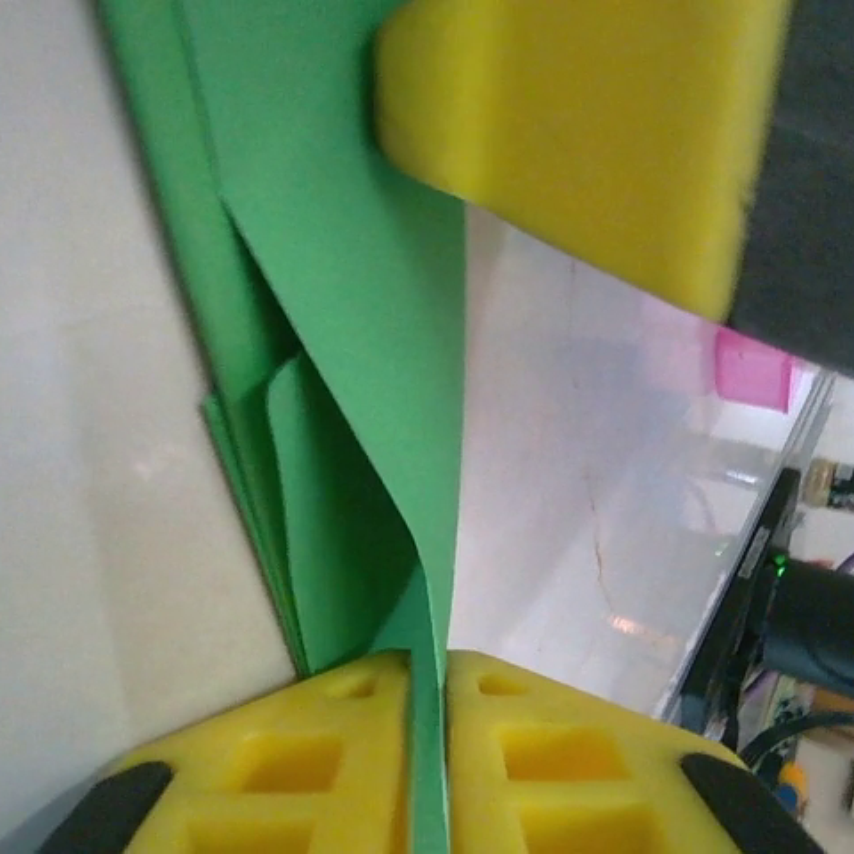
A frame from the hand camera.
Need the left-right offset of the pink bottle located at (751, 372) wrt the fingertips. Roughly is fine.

Right by 11 cm

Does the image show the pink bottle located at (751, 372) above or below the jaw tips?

Above

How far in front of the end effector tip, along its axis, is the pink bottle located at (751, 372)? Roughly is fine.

14 cm

